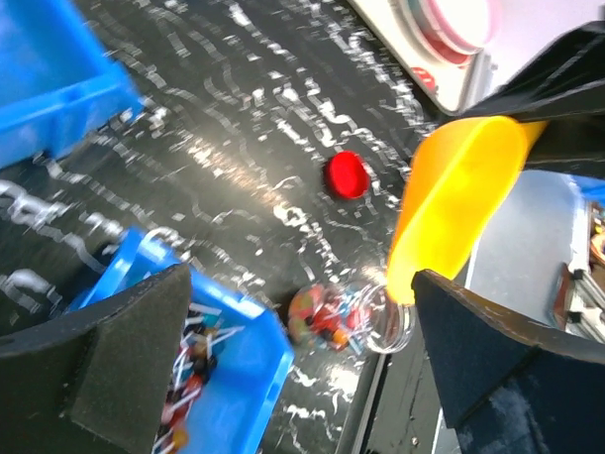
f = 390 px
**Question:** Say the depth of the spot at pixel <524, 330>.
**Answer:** 83 millimetres.

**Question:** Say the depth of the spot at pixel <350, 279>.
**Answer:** 502 millimetres.

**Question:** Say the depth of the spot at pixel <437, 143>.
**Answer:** 192 millimetres.

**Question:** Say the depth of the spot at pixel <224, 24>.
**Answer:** 457 millimetres.

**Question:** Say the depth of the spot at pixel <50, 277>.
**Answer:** 315 millimetres.

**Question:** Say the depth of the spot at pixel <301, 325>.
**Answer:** 408 millimetres.

